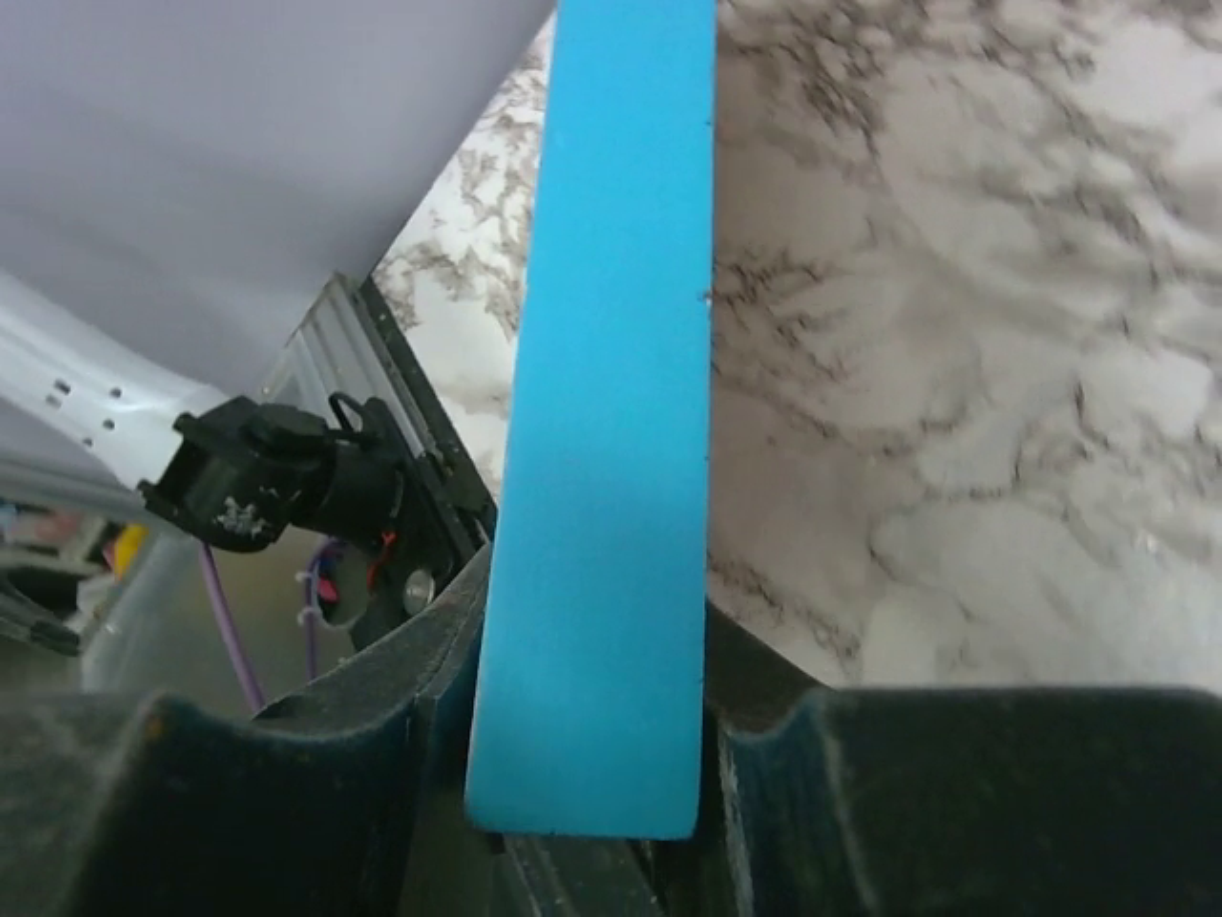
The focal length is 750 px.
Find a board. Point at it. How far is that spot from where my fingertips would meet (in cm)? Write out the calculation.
Where the fingertips would meet: pixel (585, 562), depth ≈ 14.9 cm
Board: pixel (592, 654), depth ≈ 8.6 cm
Ahead = object depth - fingertip depth = 8.6 - 14.9 = -6.3 cm
Right of the fingertips ≈ 0.3 cm
Down from the fingertips ≈ 0.2 cm
Distance = √(ahead² + right² + down²) = √((-6.3)² + 0.3² + 0.2²) = 6.3 cm
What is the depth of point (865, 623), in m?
0.303
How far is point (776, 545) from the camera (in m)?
0.339
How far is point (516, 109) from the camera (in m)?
0.598
